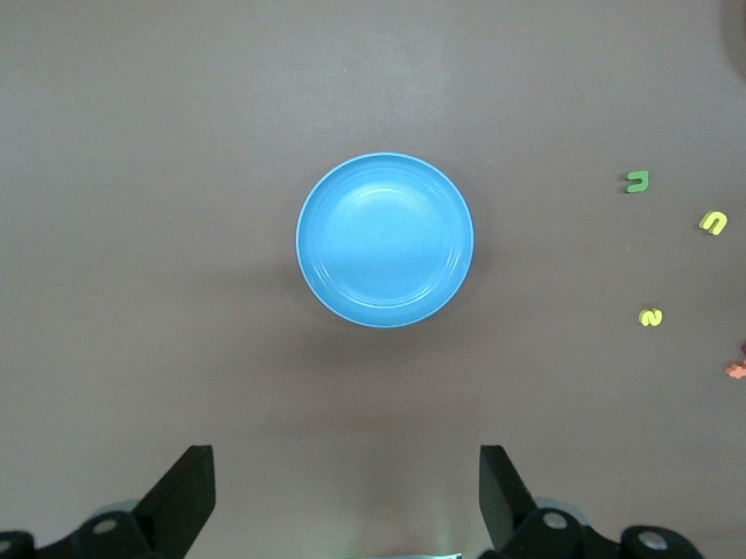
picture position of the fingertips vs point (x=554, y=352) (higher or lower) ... lower
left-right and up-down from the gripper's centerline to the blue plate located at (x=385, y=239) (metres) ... 0.019 right / 0.083 up
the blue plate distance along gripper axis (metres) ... 0.365
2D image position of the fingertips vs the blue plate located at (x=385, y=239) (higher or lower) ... lower
